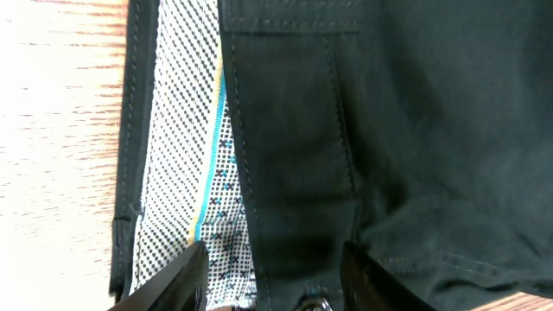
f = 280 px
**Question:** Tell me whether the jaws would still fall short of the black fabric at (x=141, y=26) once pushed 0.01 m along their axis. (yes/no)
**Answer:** Yes

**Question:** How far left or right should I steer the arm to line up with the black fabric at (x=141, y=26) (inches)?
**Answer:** 1.6 in left

